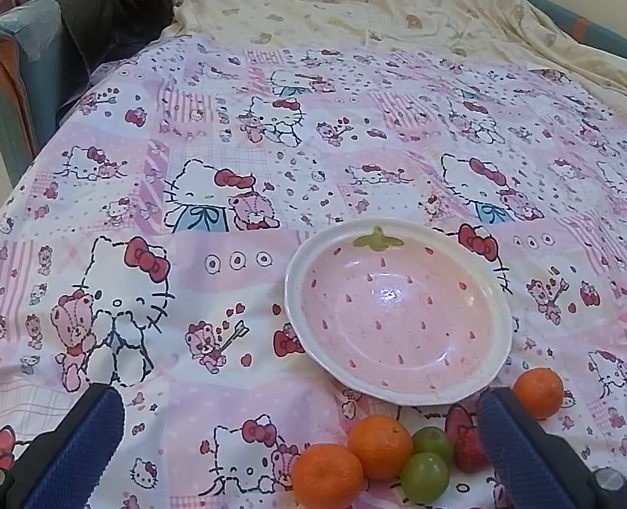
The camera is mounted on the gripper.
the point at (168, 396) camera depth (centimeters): 25.7
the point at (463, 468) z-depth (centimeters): 24.7
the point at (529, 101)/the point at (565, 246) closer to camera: point at (565, 246)
